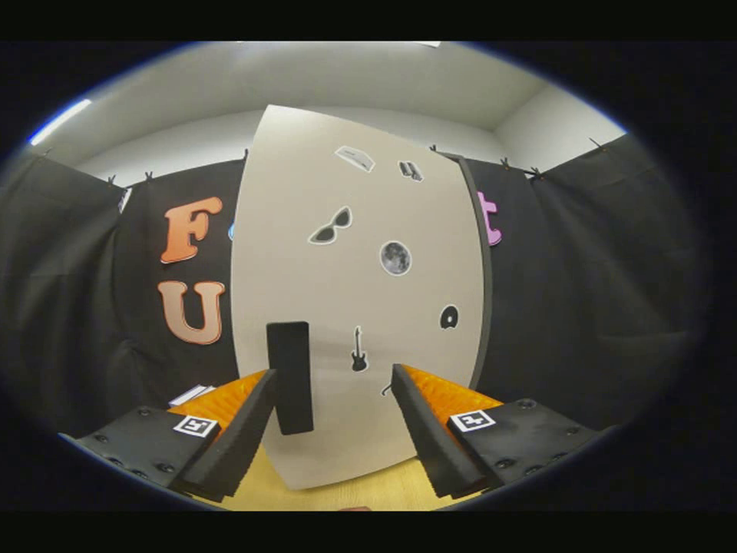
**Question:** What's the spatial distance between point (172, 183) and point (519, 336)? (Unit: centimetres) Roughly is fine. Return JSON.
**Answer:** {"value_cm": 165}

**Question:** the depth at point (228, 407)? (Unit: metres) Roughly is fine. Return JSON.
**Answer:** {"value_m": 0.09}

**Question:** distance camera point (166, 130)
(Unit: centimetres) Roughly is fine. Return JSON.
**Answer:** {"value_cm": 120}

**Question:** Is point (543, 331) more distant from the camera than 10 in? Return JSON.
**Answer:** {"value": true}

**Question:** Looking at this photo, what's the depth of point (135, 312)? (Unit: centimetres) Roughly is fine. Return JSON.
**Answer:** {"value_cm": 70}

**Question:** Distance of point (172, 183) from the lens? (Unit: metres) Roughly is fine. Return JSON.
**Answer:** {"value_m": 0.82}

